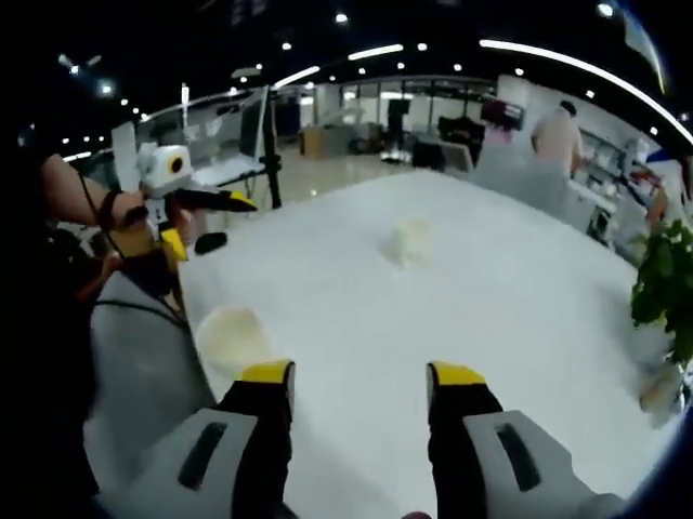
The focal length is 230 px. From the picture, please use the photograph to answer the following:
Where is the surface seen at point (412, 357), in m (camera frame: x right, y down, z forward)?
(0.072, 0.125, 0.281)

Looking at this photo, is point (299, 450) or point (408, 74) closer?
point (299, 450)

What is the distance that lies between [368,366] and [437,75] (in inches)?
231.60

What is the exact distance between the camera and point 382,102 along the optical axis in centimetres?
460.5

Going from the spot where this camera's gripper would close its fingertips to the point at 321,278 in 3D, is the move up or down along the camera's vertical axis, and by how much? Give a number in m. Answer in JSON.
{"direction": "up", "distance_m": 0.027}

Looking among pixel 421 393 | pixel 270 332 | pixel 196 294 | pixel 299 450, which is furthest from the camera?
pixel 196 294

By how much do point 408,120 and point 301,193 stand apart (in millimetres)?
3448

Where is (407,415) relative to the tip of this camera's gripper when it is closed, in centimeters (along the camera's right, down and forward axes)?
(4.5, 11.9, 8.8)

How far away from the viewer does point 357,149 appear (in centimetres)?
484.2

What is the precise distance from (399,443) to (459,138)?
8.285ft

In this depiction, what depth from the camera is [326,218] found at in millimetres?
615

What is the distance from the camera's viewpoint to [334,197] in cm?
75.7

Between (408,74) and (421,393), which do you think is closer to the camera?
(421,393)

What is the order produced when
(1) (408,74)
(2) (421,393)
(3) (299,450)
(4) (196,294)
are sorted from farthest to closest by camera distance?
(1) (408,74) > (4) (196,294) > (2) (421,393) > (3) (299,450)

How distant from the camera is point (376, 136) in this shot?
15.429ft

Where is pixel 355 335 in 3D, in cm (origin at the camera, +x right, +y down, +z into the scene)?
(-0.3, 10.2, 31.2)

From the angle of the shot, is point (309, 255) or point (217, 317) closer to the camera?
point (217, 317)

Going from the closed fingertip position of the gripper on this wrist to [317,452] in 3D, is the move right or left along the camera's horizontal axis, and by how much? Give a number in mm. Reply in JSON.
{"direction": "left", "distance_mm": 54}

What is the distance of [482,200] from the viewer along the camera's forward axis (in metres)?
0.785

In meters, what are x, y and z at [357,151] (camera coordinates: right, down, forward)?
(0.001, -2.562, 4.859)

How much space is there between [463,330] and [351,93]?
20.073 feet

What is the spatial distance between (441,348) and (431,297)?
10.2cm

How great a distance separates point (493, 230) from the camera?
22.67 inches

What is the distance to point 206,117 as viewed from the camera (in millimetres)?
3812

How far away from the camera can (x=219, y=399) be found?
215 millimetres

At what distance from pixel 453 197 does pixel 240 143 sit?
826 millimetres

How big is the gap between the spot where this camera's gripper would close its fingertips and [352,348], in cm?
17.8
